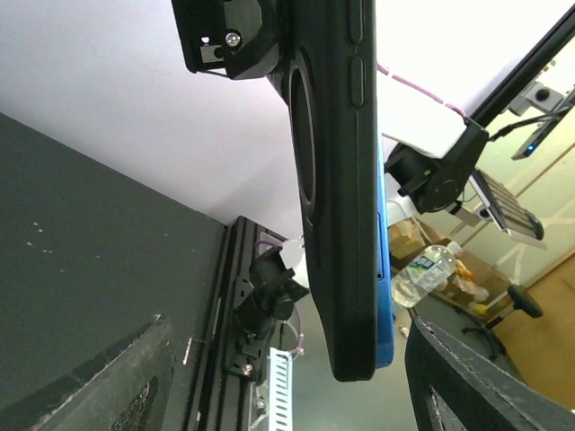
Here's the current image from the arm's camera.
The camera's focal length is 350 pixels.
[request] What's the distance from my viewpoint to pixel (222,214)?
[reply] 0.825 metres.
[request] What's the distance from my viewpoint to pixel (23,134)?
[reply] 0.621 metres.
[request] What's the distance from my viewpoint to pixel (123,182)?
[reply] 0.684 metres.
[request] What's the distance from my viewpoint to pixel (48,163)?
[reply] 0.602 metres.
